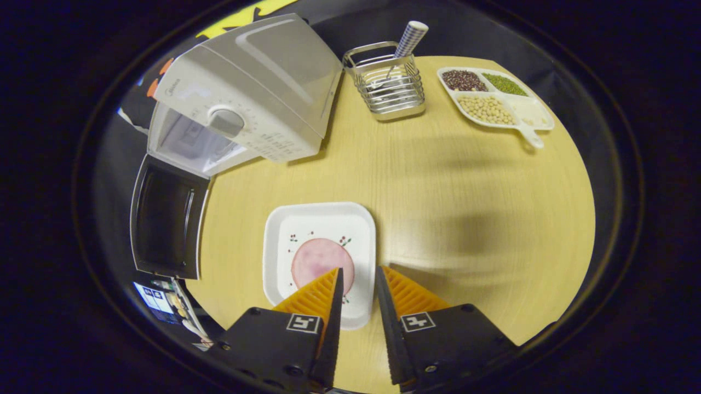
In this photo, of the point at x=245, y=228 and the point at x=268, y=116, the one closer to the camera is the point at x=268, y=116.
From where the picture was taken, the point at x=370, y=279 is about 0.153 m away.
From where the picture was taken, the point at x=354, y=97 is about 0.244 m away.
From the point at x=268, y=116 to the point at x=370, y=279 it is 0.201 m.
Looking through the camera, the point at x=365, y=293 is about 0.156 m away.
